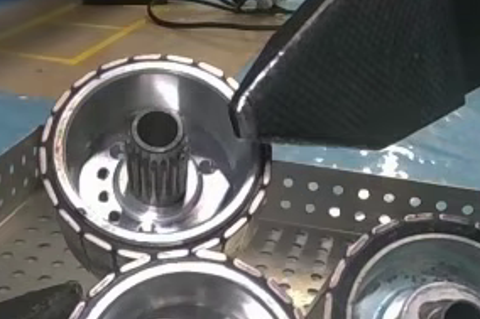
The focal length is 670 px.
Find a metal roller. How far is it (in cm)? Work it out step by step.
Location: (147, 169)
Opposite edges: (42, 177), (249, 142)
Size in pixels = √((249 - 42)² + (177 - 142)²) = 210 px
Actual size ≈ 3.2 cm
Depth = focal length × actual size / size in pixels = 670 × 3.2 / 210 = 10.2 cm
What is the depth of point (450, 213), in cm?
36.3
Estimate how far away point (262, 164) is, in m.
0.105
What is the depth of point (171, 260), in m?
0.092
